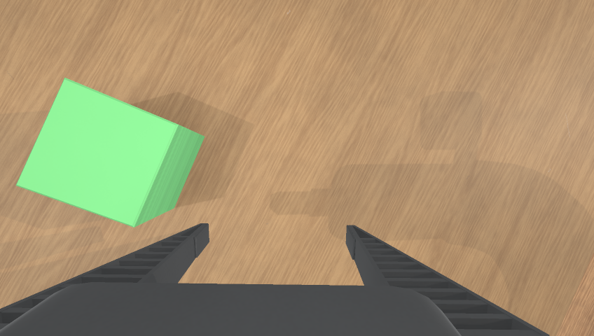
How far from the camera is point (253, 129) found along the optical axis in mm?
188

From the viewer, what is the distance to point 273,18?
18.9 cm

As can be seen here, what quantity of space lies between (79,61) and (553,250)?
41.6cm

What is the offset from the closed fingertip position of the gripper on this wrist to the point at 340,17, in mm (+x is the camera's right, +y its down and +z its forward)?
(44, -154, 66)

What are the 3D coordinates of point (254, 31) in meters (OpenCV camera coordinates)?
(-0.032, -0.103, 0.187)

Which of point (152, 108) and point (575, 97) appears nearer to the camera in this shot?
point (152, 108)

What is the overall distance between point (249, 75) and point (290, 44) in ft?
0.13

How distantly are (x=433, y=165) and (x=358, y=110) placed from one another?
79 millimetres

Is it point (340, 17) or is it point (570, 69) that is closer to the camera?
point (340, 17)

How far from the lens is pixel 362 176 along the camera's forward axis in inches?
7.86

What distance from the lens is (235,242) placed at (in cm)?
18.8

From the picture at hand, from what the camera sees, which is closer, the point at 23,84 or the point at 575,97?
the point at 23,84

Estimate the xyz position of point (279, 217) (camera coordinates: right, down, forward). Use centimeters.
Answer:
(-1.3, 3.8, 19.2)

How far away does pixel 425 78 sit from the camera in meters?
0.20

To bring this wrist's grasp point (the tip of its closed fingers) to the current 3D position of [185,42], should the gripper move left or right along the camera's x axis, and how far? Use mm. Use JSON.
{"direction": "left", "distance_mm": 71}

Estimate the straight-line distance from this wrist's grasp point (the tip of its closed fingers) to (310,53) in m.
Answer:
0.14

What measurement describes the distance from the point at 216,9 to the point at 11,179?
0.19 meters

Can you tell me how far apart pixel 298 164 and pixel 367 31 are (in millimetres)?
121

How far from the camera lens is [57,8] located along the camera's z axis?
0.558ft

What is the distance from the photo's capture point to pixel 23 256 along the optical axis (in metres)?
0.17

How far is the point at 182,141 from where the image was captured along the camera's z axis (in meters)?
0.14

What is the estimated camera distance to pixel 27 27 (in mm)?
168

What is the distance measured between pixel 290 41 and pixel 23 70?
18.6 centimetres

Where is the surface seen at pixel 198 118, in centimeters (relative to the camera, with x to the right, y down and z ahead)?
(-7.3, -3.7, 18.3)
